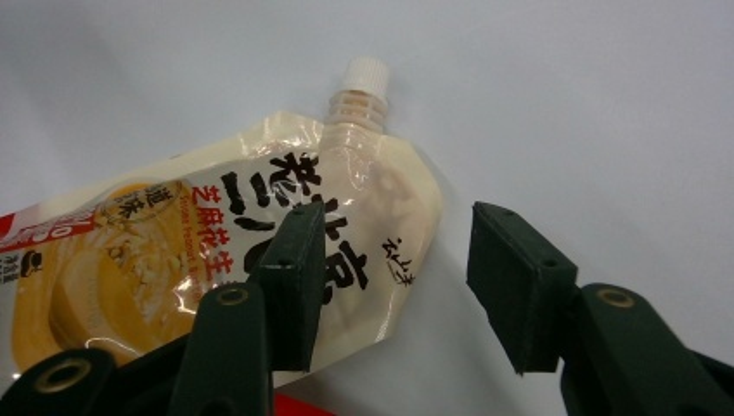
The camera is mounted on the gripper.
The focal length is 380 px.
The camera depth at point [345, 293] is one hundred ten millimetres.
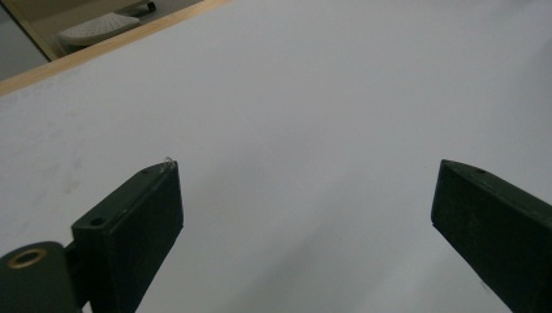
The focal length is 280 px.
The camera depth at point [248, 97] is two hundred fifty millimetres.
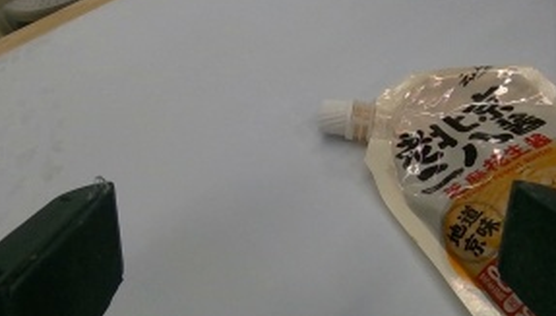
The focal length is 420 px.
The camera depth at point [520, 4] is two hundred seventy-two millimetres.
